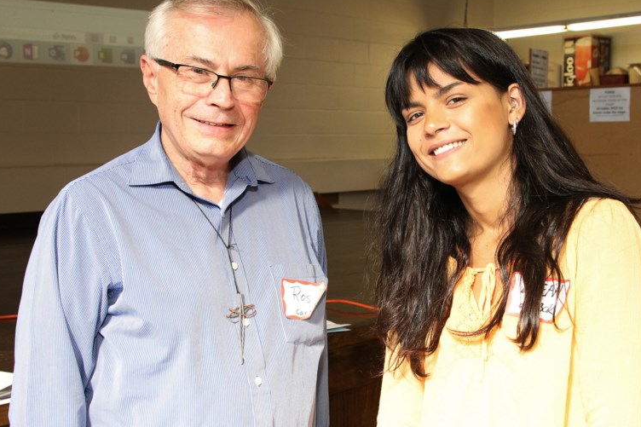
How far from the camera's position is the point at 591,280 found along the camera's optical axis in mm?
1055

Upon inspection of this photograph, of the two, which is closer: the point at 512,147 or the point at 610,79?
the point at 512,147

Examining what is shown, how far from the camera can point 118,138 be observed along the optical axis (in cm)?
472

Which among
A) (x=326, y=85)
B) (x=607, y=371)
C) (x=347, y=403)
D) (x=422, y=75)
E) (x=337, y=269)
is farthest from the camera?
(x=326, y=85)

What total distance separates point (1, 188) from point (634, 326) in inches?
156

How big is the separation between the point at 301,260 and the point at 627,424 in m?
0.59

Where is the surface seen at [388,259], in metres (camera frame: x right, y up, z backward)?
(0.13, -0.09, -1.41)

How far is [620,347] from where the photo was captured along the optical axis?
102cm

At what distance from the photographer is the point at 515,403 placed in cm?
111

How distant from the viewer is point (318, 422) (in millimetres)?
1425

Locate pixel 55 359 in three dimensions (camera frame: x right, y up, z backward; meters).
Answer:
(-0.37, -0.20, -1.07)

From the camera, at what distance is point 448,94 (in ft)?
3.92

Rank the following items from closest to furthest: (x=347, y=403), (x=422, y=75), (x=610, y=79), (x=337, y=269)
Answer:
1. (x=422, y=75)
2. (x=347, y=403)
3. (x=337, y=269)
4. (x=610, y=79)

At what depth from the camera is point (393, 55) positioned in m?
6.07

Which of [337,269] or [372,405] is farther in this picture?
[337,269]

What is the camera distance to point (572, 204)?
1140 millimetres

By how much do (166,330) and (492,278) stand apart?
1.71 ft

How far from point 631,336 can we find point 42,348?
2.68 feet

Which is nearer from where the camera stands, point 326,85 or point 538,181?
point 538,181

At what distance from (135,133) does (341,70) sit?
5.99 ft

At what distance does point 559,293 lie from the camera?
3.60ft

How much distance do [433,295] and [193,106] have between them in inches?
20.1

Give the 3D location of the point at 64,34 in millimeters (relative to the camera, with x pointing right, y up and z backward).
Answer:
(-1486, 1039, -4403)
